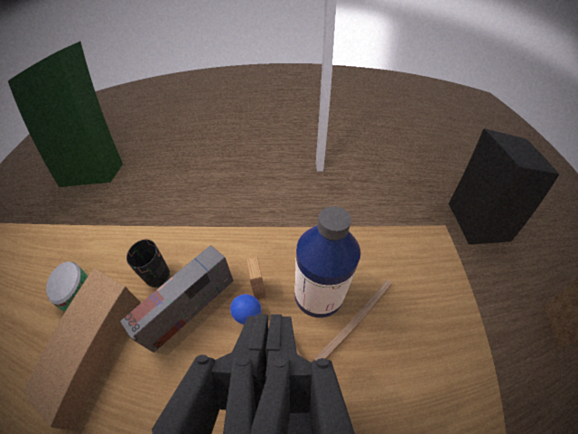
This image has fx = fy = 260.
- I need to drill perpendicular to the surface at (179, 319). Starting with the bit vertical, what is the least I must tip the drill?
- 90 deg
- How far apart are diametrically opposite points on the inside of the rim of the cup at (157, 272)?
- 4.8 centimeters
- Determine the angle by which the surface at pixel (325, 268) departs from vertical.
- 34 deg
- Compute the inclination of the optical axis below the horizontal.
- 47 deg
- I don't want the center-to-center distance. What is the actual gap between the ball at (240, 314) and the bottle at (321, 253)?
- 4.8 centimeters
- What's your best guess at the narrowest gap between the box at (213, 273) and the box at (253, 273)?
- 2.6 centimeters
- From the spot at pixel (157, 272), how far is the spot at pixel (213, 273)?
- 9.4 centimeters
